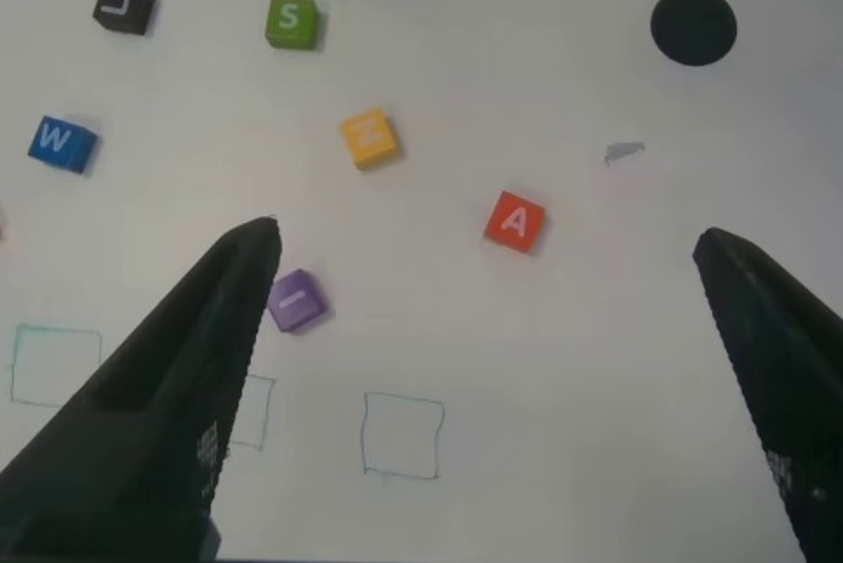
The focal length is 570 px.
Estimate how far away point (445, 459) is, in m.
0.351
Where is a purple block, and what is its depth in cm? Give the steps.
Location: (295, 304)
Edge pixels: (272, 313), (315, 289)
Span in pixels = √((315 - 272)² + (313 - 289)²) = 49 px
Physical span ≈ 3.0 cm
Depth = focal length · physical span / span in pixels = 570 · 3.0 / 49 = 34.9 cm
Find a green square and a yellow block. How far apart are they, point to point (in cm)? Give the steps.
Green square: at (295, 16), depth ≈ 37.7 cm
Yellow block: at (368, 135), depth ≈ 36.5 cm
Difference in the image plane ≈ 9.7 cm
Depth difference = 37.7 - 36.5 = 1.2 cm
Distance = √(difference in the image plane² + depth difference²) = √(9.7² + 1.2²) = 9.8 cm
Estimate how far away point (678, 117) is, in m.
0.380
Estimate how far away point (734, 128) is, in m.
0.378
